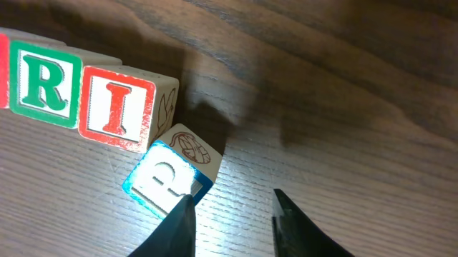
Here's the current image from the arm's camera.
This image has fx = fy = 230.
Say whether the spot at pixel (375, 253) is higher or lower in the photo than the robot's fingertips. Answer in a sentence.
The spot at pixel (375, 253) is lower in the photo.
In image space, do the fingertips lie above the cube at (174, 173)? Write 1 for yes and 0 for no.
0.
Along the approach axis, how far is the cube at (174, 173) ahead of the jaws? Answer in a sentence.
The fingertips would come level with the cube at (174, 173) after a forward move of 0.7 cm.
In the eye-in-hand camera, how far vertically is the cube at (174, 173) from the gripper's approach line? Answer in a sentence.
The up/down offset of the cube at (174, 173) from the tool axis, in the end effector's frame, is 1.4 cm up.
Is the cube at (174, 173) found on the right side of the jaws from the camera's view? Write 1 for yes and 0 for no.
0
